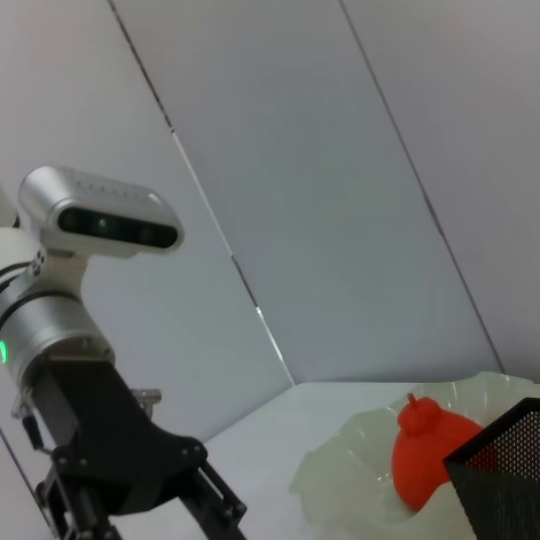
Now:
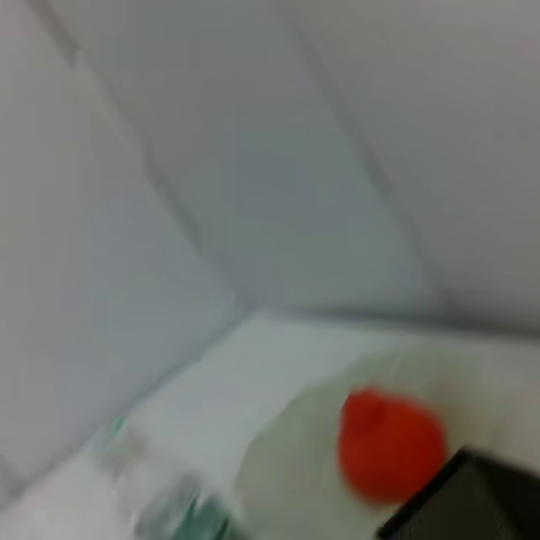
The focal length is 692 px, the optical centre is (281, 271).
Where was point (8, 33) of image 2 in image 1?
[111, 108]
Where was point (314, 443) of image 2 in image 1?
[366, 462]
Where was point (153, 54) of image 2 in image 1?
[236, 129]
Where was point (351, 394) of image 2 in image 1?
[409, 402]
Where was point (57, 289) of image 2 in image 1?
[121, 335]
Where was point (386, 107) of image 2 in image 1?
[448, 164]
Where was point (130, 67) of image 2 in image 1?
[213, 141]
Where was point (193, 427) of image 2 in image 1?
[238, 469]
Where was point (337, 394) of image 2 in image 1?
[390, 419]
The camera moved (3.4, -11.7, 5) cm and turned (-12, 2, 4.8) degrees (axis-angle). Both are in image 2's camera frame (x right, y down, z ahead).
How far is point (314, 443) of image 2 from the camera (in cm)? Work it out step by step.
Match in image 1: (366, 462)
Lens distortion: small
Without the rotation = (366, 462) rotated by (12, -2, -4.8) degrees = (348, 306)
Shift in y = 306 − 443 = -137 px
Pixels from centre = 306 − 271 = 35 px
Depth = (focal length × move down − pixels from centre × move ahead) / shift = (692 × (-11.7) − 35 × 5) / (-137) = (-8096.4 − 175) / (-137) = -8271.4 / (-137) = 60.4 cm
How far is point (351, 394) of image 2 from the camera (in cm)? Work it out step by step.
Match in image 1: (409, 402)
Lens distortion: small
Without the rotation = (409, 402) rotated by (12, -2, -4.8) degrees = (387, 245)
Shift in y = 245 − 394 = -149 px
Pixels from centre = 245 − 271 = -26 px
Depth = (focal length × move down − pixels from centre × move ahead) / shift = (692 × (-11.7) − (-26) × 5) / (-149) = (-8096.4 − (-130)) / (-149) = -7966.4 / (-149) = 53.5 cm
